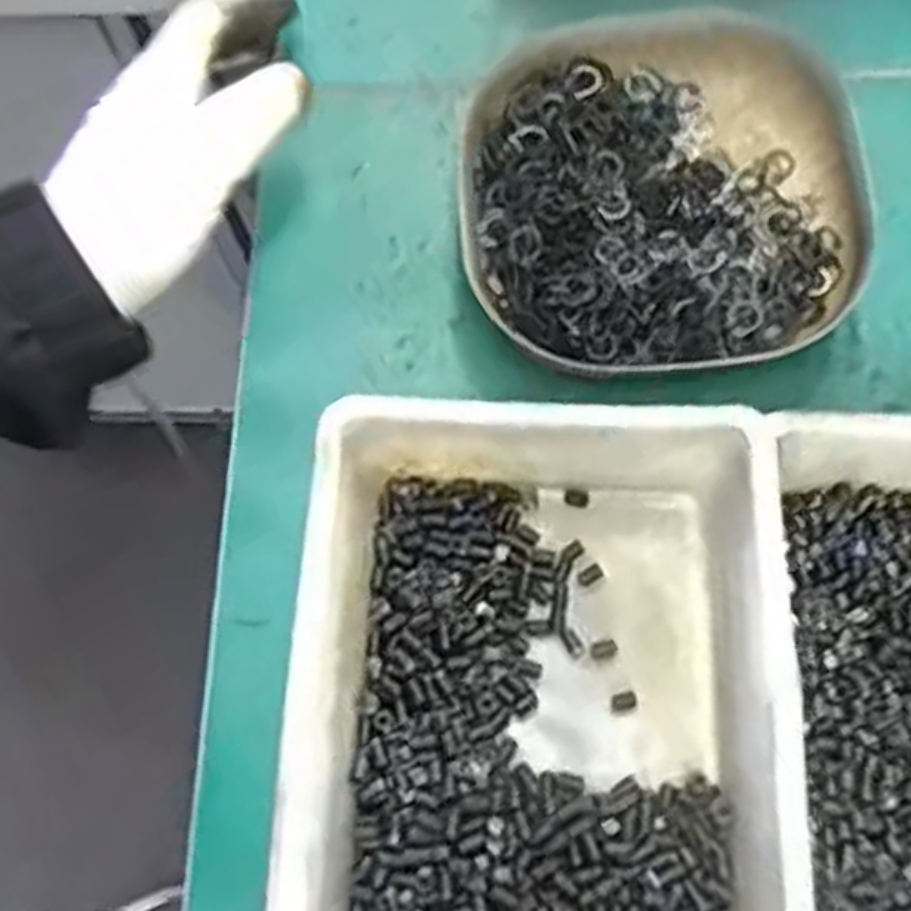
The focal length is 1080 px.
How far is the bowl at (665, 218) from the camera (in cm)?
40.7
